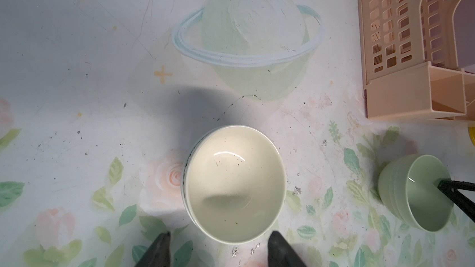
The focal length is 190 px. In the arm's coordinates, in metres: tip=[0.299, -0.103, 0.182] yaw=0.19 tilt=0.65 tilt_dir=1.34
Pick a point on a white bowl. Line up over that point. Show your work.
White bowl: at (233, 180)
Going straight down, the gripper lands at: (181, 181)
Gap right in the picture ~ 0.071 m
Gap up in the picture ~ 0.000 m
Picture right, in the arm's axes = (cos(yaw), sin(yaw)) = (cos(0.19), sin(0.19)) = (0.982, 0.189)
Picture up, in the arm's axes = (-sin(yaw), cos(yaw)) = (-0.189, 0.982)
Move = gap right * picture right + gap up * picture up = 0.071 * (0.982, 0.189) + 0.000 * (-0.189, 0.982) = (0.070, 0.013) m
Goal = tip + move = (0.299, -0.103) + (0.070, 0.013) = (0.369, -0.090) m
Distance to move = sqrt(0.070**2 + 0.013**2) = 0.071 m
Lined up before the move (within 0.02 m)? 0.071 >= 0.02, so no
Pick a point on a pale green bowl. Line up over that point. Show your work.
Pale green bowl: at (416, 185)
Going straight down, the gripper lands at: (181, 181)
Gap right in the picture ~ 0.417 m
Gap up in the picture ~ -0.019 m
Picture right, in the arm's axes = (cos(yaw), sin(yaw)) = (cos(0.19), sin(0.19)) = (0.982, 0.189)
Picture up, in the arm's axes = (-sin(yaw), cos(yaw)) = (-0.189, 0.982)
Move = gap right * picture right + gap up * picture up = 0.417 * (0.982, 0.189) + (-0.019) * (-0.189, 0.982) = (0.413, 0.060) m
Goal = tip + move = (0.299, -0.103) + (0.413, 0.060) = (0.712, -0.043) m
Distance to move = sqrt(0.413**2 + 0.060**2) = 0.417 m
Lined up before the move (within 0.02 m)? 0.417 >= 0.02, so no
